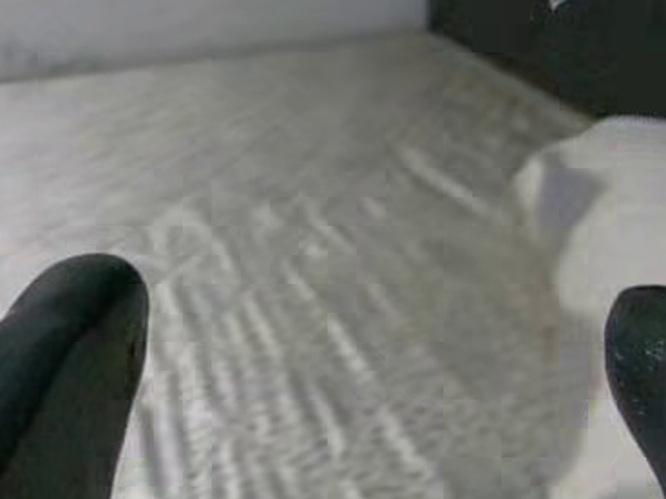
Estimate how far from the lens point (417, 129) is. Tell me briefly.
Depth: 113.8 centimeters.
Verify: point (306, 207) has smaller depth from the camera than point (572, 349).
no
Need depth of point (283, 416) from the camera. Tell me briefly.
I'd say 62.9 centimeters.
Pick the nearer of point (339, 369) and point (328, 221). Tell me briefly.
Point (339, 369) is closer.
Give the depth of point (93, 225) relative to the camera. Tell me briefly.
Somewhere near 89.4 centimeters.
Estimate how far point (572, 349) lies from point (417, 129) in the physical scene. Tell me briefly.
It comes to 60.8 centimeters.
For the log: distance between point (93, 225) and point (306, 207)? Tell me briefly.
Roughly 26.2 centimeters in a straight line.
